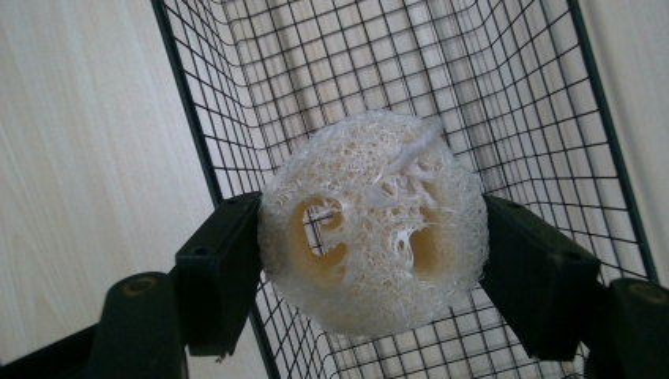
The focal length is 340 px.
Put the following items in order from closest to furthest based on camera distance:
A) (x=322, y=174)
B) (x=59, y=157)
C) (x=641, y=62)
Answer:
(x=322, y=174), (x=641, y=62), (x=59, y=157)

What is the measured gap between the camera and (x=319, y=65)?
0.20 meters

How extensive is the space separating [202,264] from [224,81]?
17.2 centimetres

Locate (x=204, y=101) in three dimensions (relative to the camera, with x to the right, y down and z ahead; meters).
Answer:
(-0.080, -0.054, 0.212)

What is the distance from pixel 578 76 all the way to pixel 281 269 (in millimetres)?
207

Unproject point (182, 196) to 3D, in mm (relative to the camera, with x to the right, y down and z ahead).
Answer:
(-95, 5, 215)

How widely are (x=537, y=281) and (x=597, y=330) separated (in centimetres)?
1.2

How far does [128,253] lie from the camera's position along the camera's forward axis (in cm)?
21.9

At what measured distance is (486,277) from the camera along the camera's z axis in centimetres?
8.6

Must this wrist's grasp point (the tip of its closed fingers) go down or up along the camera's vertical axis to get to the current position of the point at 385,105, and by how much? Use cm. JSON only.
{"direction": "up", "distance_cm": 5.6}

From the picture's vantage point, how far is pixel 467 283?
80 millimetres

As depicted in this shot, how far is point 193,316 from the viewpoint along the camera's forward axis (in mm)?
67

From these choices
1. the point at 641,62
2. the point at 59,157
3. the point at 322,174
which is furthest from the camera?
the point at 59,157

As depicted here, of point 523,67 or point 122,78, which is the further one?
point 122,78

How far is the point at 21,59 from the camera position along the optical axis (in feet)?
0.72

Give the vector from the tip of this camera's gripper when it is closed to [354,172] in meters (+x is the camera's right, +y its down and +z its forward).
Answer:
(-0.005, -0.010, -0.040)

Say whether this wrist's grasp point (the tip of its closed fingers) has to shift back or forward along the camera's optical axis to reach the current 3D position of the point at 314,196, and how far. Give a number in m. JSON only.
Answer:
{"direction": "back", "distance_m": 0.038}

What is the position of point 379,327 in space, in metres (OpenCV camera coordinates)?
(0.010, 0.031, 0.078)

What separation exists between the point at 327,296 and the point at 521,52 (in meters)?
0.19

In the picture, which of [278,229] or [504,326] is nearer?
[278,229]

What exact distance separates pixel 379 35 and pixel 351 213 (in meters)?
0.16

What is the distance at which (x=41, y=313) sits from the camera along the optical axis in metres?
0.22

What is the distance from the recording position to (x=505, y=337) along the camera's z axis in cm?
20.4

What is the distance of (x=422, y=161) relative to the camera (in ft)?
0.24

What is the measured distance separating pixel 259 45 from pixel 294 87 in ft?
0.11

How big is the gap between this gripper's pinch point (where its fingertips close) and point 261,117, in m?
0.12
